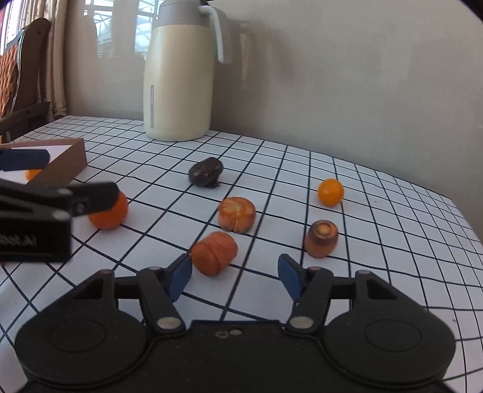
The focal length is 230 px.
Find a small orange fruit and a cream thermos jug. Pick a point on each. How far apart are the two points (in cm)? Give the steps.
Small orange fruit: pixel (331, 190), depth ≈ 24.9 cm
Cream thermos jug: pixel (180, 62), depth ≈ 30.6 cm
Difference in the image plane ≈ 29.6 cm
Depth difference = 30.6 - 24.9 = 5.7 cm
Total distance = √(difference in the image plane² + depth difference²) = √(29.6² + 5.7²) = 30.1 cm
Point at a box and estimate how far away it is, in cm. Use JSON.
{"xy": [69, 161], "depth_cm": 23.9}
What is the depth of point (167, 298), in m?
0.069
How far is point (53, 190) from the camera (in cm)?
7.7
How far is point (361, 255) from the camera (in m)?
0.197
